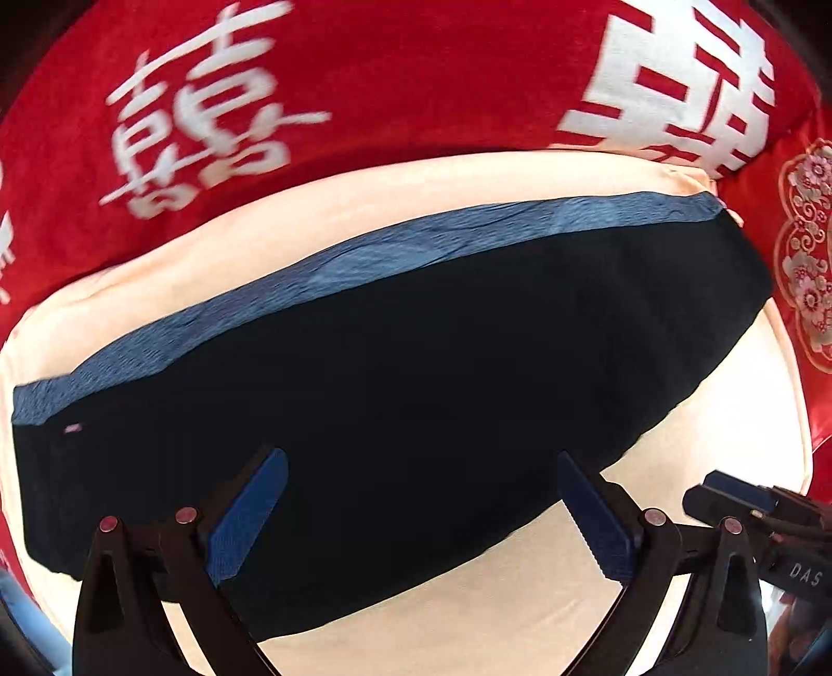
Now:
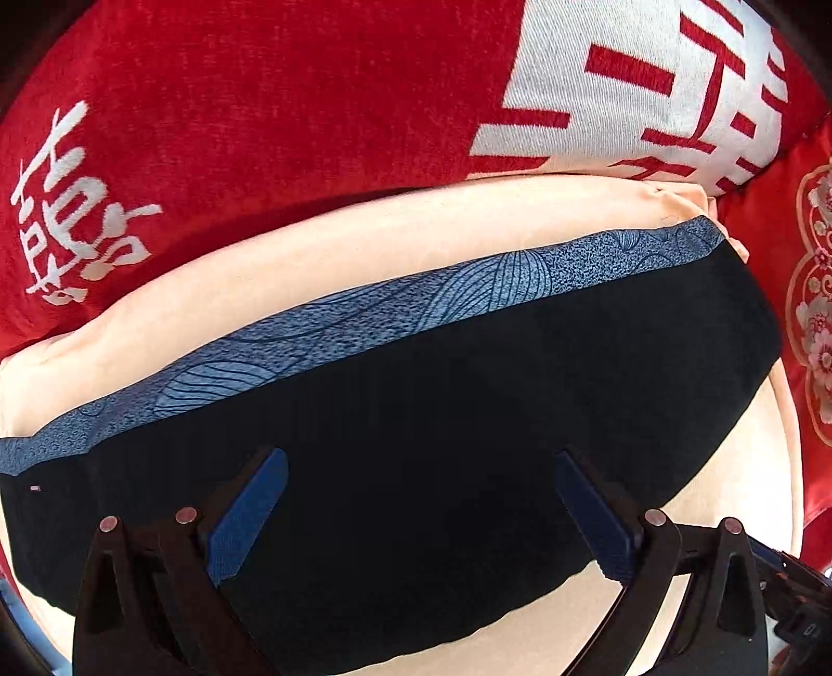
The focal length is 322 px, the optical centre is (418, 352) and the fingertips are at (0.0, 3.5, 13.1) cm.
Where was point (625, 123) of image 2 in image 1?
[654, 119]
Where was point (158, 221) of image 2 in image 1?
[315, 130]
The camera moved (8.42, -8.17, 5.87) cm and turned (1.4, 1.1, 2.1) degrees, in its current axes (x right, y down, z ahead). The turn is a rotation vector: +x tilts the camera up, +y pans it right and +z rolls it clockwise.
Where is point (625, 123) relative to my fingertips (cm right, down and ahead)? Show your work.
Same point in image 1: (654, 119)
Lens distortion: too large to triangulate
Estimated depth ≈ 13.9 cm
Right of the camera ≈ 14.0 cm
Down from the camera ≈ -15.4 cm
Offset = (right, down, depth) − fingertips = (14.0, -15.4, 13.9) − (0.0, 3.5, 13.1) = (14.0, -18.9, 0.8) cm
Is that point where the fingertips would close? no
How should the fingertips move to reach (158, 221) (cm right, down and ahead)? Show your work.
Same point in image 1: (315, 130)
Lens distortion: too large to triangulate
Estimated depth ≈ 14.1 cm
Right of the camera ≈ -16.5 cm
Down from the camera ≈ -8.4 cm
Offset = (right, down, depth) − fingertips = (-16.5, -8.4, 14.1) − (0.0, 3.5, 13.1) = (-16.5, -11.9, 1.0) cm
Is that point where the fingertips would close? no
